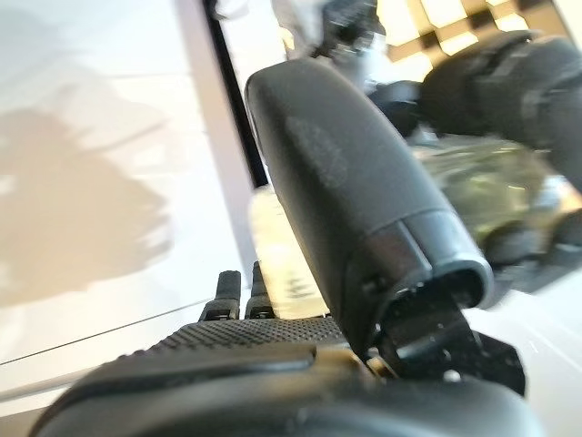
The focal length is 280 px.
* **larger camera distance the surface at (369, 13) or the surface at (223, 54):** the surface at (223, 54)
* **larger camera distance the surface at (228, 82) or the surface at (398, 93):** the surface at (228, 82)
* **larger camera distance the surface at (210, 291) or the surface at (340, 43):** the surface at (210, 291)
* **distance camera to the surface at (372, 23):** 16.1 centimetres
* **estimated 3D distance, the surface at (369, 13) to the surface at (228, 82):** 21.5 centimetres
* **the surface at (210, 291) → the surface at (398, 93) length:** 30.0 centimetres
